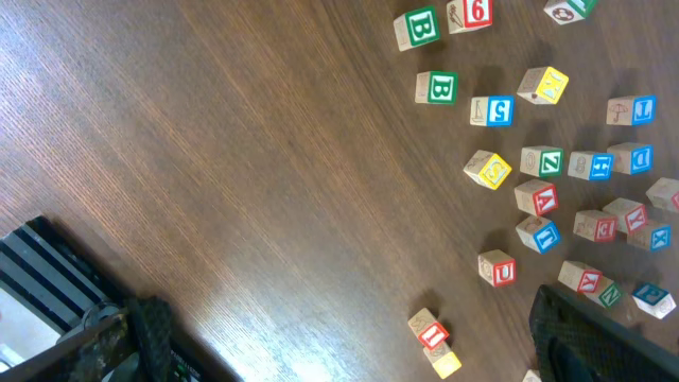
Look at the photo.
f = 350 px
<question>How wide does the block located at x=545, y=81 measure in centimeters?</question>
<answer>approx. 4 cm</answer>
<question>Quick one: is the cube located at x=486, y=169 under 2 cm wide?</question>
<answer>no</answer>
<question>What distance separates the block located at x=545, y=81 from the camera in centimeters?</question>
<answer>approx. 36 cm</answer>
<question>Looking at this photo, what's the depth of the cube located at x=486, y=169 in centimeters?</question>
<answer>approx. 37 cm</answer>
